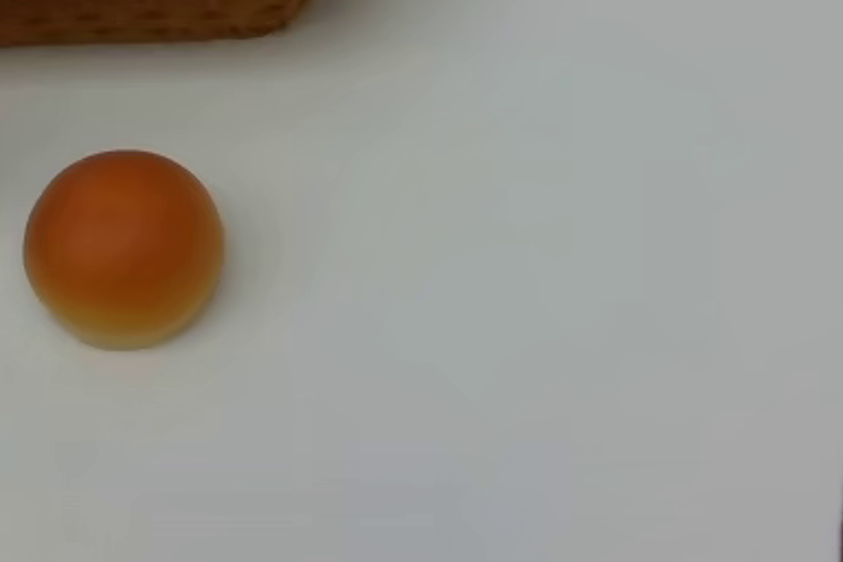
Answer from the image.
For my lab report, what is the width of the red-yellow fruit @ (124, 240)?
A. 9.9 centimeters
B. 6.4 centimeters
B. 6.4 centimeters

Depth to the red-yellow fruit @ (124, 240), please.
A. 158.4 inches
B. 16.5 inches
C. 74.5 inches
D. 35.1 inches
B. 16.5 inches

